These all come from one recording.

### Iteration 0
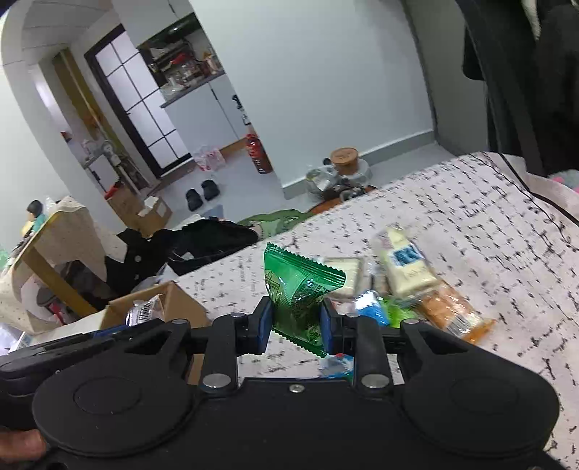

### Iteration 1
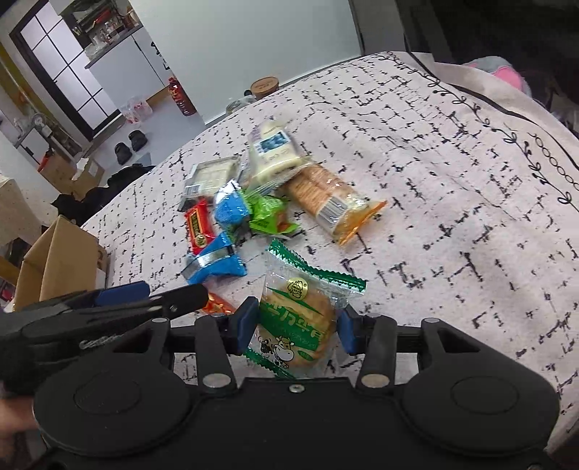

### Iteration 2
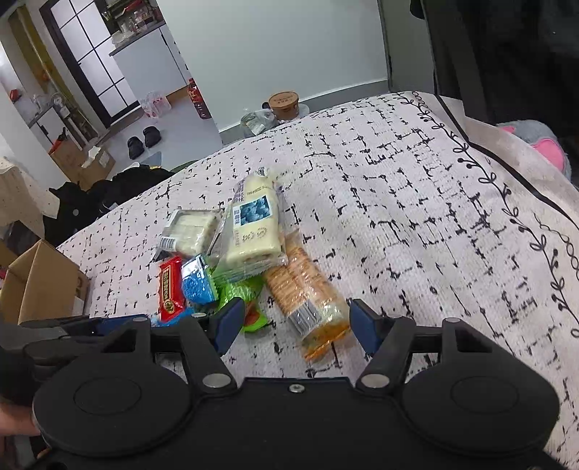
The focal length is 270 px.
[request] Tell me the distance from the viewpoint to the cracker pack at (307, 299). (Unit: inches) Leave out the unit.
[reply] 7.1
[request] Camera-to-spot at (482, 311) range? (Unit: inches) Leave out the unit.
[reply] 5.9
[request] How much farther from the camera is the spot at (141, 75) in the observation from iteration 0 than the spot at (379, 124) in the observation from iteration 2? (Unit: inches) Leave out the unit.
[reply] 75.3
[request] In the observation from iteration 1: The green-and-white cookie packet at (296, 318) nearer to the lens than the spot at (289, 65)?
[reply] Yes.
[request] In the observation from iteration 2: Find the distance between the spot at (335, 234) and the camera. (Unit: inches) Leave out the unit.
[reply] 8.6
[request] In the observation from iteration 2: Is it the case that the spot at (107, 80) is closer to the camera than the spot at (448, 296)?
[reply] No.
